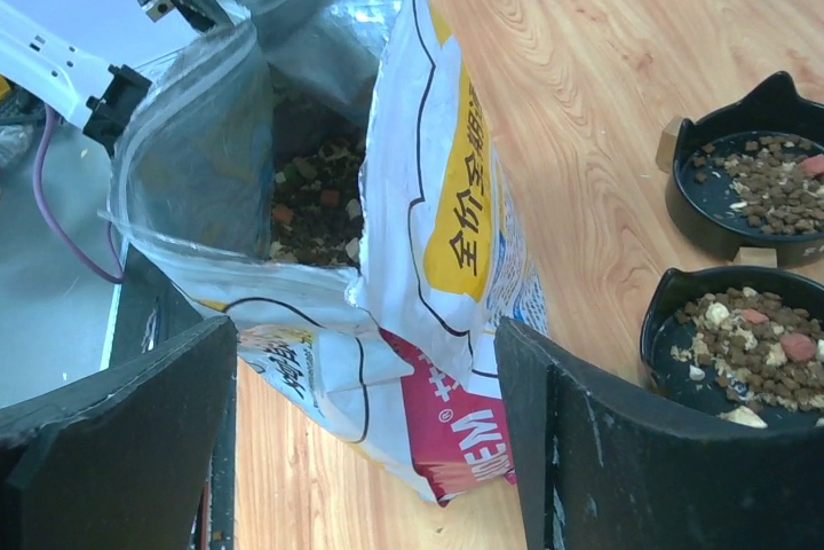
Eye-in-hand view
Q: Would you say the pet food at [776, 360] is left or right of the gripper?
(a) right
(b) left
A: a
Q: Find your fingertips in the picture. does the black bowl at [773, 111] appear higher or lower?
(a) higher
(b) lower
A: a
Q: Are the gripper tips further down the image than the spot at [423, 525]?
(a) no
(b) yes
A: a
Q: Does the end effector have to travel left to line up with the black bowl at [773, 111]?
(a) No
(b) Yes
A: a
